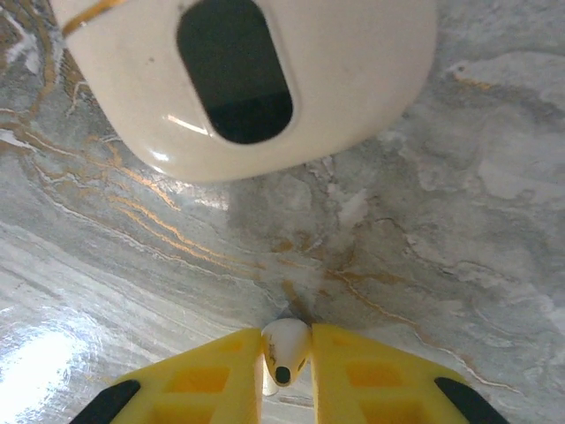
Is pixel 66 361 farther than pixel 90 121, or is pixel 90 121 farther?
pixel 66 361

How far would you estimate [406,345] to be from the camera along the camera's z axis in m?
0.09

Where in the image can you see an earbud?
(286, 343)

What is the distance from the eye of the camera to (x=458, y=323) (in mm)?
87

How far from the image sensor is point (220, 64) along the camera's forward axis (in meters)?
0.04

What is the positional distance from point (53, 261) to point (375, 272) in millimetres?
92

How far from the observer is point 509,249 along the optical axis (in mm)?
76

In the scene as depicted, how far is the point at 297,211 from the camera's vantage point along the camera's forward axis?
0.08m

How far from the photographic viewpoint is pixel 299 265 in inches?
3.42

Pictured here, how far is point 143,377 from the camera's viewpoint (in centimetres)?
6.5

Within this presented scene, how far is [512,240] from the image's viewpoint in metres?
0.07

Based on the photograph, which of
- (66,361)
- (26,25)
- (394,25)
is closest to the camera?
(394,25)

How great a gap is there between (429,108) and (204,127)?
1.68 inches

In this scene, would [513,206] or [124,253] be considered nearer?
[513,206]

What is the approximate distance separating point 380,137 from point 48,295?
11.1 centimetres

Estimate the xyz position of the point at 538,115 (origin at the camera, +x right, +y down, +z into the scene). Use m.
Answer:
(0.047, -0.018, 0.062)

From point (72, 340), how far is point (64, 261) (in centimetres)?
3.6

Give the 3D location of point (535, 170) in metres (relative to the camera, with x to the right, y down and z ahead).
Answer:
(0.049, -0.008, 0.067)
